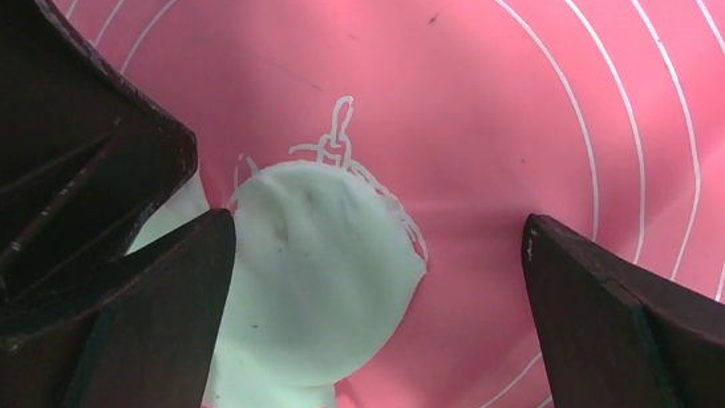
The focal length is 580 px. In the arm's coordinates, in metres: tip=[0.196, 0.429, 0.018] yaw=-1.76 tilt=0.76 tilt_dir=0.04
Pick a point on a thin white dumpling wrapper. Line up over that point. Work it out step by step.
Thin white dumpling wrapper: pixel (329, 267)
Going straight down, the gripper lands at: (384, 217)
Error right in the image: about -0.016 m
Error up in the image: about -0.015 m
Image right, in the arm's axes = (cos(yaw), sin(yaw)) = (cos(-1.76), sin(-1.76)) = (-0.188, -0.982)
Image up, in the arm's axes = (-sin(yaw), cos(yaw)) = (0.982, -0.188)
Move = error right * image right + error up * image up = -0.016 * (-0.188, -0.982) + (-0.015) * (0.982, -0.188) = (-0.012, 0.019) m
Goal = tip + move = (0.196, 0.429) + (-0.012, 0.019) = (0.184, 0.448) m
Length of the move = sqrt((-0.012)^2 + 0.019^2) = 0.022 m
Lined up already (within 0.02 m)? 0.022 >= 0.02, so no
